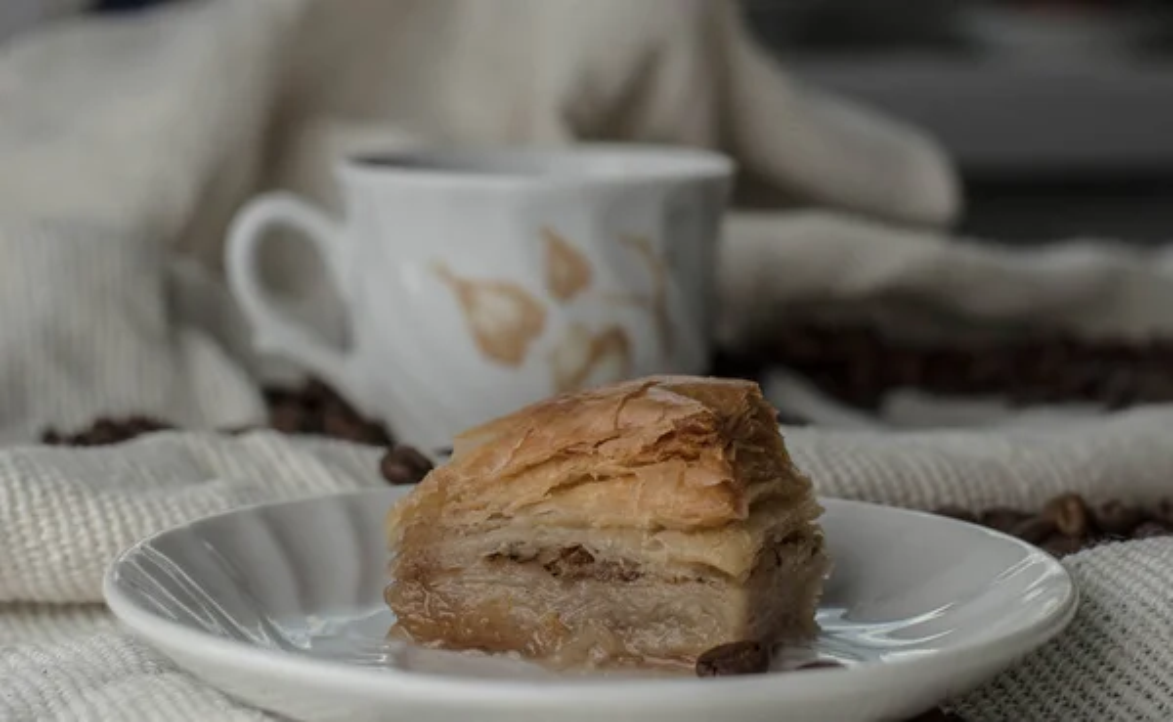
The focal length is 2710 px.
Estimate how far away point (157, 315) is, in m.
0.625
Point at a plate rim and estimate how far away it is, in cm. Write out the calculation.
Pixel: (571, 689)
Edges: (118, 619), (1056, 634)
Apparent span = sqrt((1056 - 118)**2 + (634 - 619)**2) = 938 px
Physical span ~ 13.0 cm
Depth = focal length * physical span / apparent span = 2710 * 13.0 / 938 = 37.6 cm
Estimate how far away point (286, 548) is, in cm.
45.2
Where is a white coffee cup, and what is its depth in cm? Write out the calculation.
Pixel: (497, 278)
Edges: (247, 310), (716, 243)
Apparent span = sqrt((716 - 247)**2 + (310 - 243)**2) = 474 px
Physical span ~ 9.9 cm
Depth = focal length * physical span / apparent span = 2710 * 9.9 / 474 = 56.6 cm
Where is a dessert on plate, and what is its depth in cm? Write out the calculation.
Pixel: (612, 529)
Edges: (393, 556), (816, 505)
Apparent span = sqrt((816 - 393)**2 + (556 - 505)**2) = 426 px
Physical span ~ 6.7 cm
Depth = focal length * physical span / apparent span = 2710 * 6.7 / 426 = 42.6 cm
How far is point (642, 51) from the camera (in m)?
0.704
